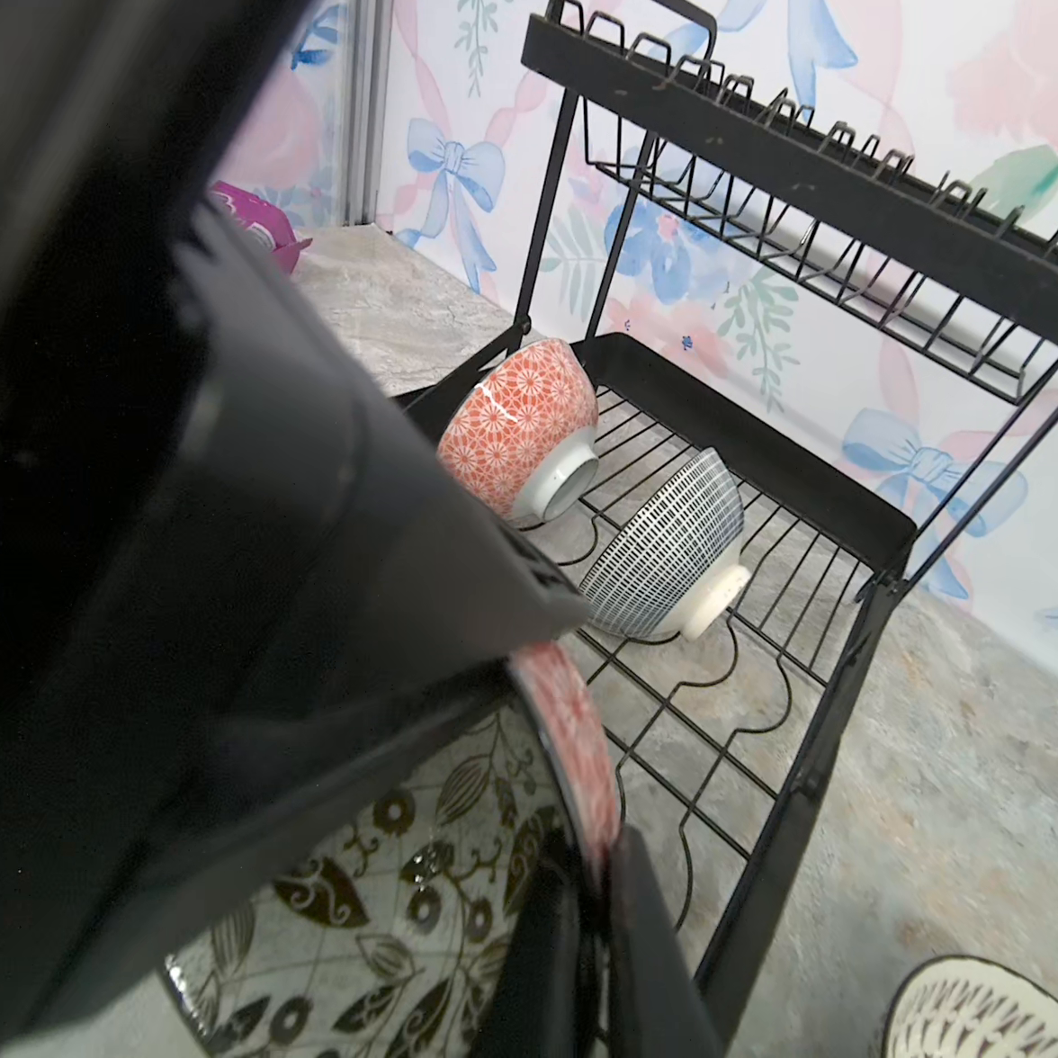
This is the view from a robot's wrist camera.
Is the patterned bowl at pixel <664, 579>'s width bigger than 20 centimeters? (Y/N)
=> N
